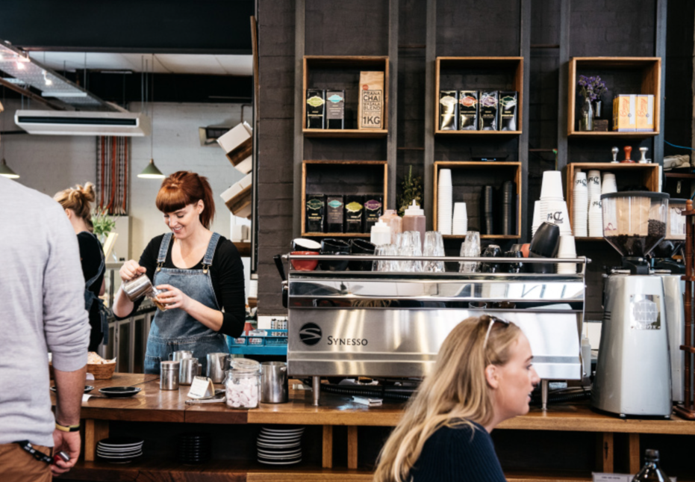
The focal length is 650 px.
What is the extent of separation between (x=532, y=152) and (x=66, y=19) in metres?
4.37

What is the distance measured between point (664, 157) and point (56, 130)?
6123 mm

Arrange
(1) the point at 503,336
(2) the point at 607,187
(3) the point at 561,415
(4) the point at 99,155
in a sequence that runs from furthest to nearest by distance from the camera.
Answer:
(4) the point at 99,155, (2) the point at 607,187, (3) the point at 561,415, (1) the point at 503,336

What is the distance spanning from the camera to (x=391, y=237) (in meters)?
2.32

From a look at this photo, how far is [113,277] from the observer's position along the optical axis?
646cm

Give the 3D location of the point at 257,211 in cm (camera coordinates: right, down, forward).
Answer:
(-61, -20, 442)

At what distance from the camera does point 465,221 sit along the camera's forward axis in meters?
4.08

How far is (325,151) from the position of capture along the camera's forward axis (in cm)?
435

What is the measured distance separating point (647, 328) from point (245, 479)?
1.30 m

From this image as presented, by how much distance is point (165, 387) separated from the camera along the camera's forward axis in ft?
7.79

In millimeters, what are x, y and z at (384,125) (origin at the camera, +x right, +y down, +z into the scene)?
(229, -722, 4114)

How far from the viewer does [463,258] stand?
6.44ft

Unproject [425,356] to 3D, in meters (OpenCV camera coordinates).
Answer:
(0.25, 0.36, 2.05)

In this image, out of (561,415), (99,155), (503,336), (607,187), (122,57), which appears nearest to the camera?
(503,336)

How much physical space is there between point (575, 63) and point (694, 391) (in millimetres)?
2611

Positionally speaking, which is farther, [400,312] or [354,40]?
[354,40]

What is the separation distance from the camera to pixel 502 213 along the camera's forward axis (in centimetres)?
413

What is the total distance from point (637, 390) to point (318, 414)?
969mm

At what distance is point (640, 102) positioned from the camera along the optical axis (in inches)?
159

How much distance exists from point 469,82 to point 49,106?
6.91 m

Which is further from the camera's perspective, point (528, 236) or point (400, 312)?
point (528, 236)

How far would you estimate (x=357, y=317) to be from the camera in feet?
6.74
